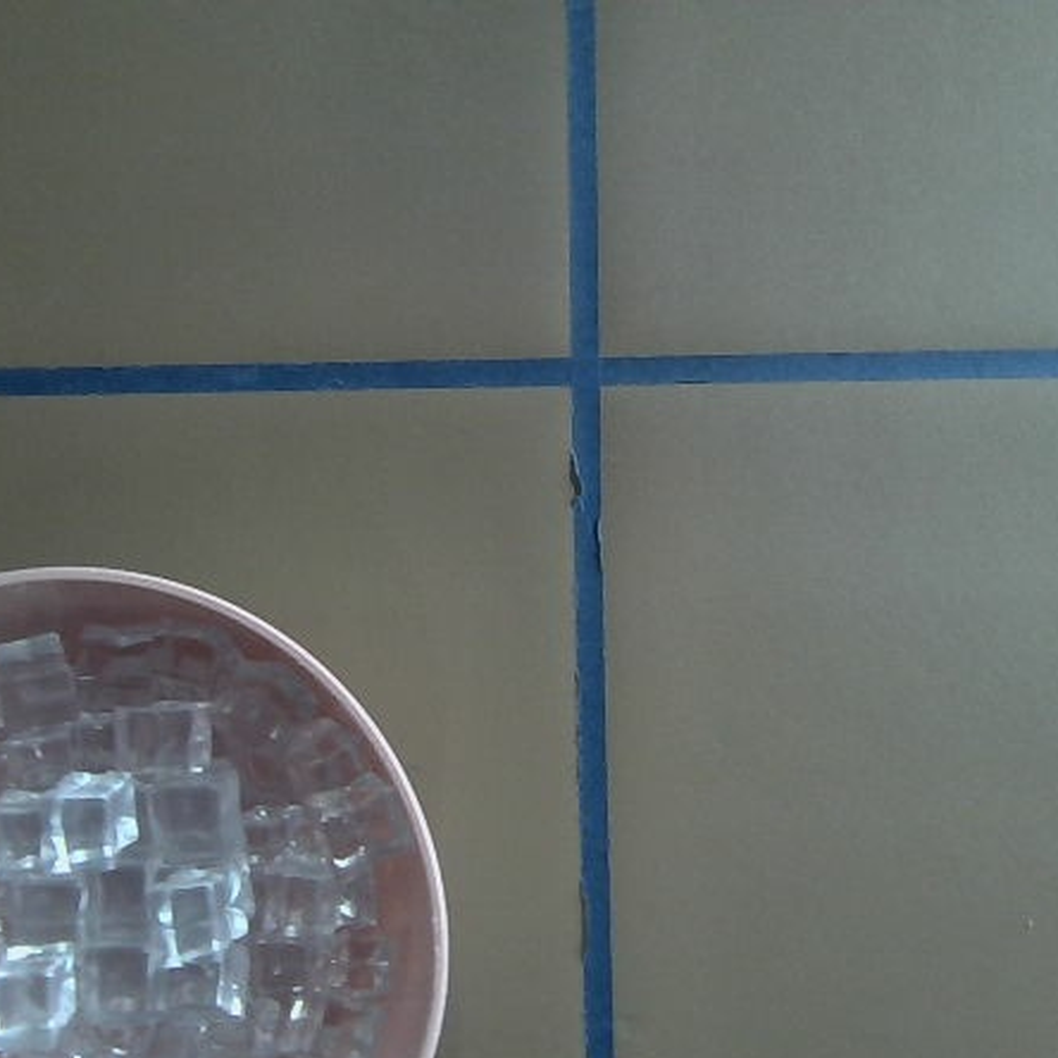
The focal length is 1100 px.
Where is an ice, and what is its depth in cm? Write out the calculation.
Pixel: (91, 808)
Edge pixels: (94, 775), (94, 868)
Size in the image = 868 − 775 = 93 px
Actual size ≈ 2.8 cm
Distance from the camera = focal length × actual size ÷ size in the image = 1100 × 2.8 ÷ 93 = 33.1 cm
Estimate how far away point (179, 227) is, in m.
0.398
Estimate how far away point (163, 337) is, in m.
0.398
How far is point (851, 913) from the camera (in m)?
0.391
